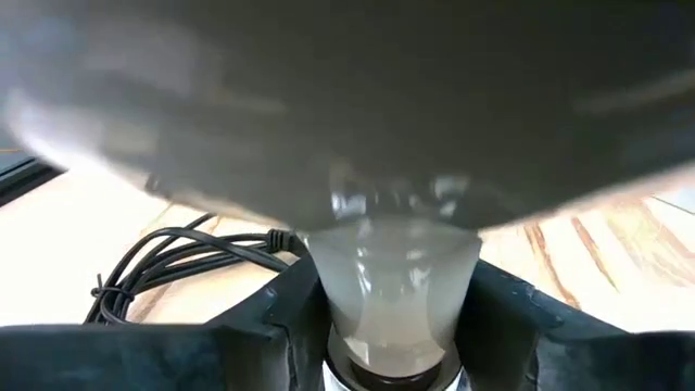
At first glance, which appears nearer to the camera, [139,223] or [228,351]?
[228,351]

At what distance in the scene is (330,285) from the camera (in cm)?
6.9

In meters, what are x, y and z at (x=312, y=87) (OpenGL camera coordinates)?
(-0.005, 0.014, -0.045)

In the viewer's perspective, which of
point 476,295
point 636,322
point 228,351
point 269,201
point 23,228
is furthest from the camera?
point 23,228

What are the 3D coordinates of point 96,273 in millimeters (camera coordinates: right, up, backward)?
(-170, -50, -233)

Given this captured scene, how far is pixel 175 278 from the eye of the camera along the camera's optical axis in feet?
0.718

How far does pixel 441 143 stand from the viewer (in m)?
0.047

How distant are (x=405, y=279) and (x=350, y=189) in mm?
20

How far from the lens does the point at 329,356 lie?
8.4cm

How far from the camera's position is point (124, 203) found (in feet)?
1.005

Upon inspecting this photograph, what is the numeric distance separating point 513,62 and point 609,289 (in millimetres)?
236

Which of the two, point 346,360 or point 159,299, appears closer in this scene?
point 346,360

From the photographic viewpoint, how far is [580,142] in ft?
0.152

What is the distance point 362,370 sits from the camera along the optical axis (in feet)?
0.258

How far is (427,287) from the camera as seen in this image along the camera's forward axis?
0.063 metres

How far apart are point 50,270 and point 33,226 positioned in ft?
0.231

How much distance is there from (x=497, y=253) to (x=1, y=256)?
1.151 feet

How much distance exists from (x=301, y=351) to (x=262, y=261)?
16.7 cm

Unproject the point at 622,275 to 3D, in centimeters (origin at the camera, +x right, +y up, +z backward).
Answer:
(17.6, -4.9, -22.4)

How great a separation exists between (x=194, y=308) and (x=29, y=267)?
5.19 inches

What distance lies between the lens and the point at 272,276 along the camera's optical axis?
0.751 ft

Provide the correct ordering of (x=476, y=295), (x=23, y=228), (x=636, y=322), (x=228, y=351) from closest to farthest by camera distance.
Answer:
1. (x=228, y=351)
2. (x=476, y=295)
3. (x=636, y=322)
4. (x=23, y=228)
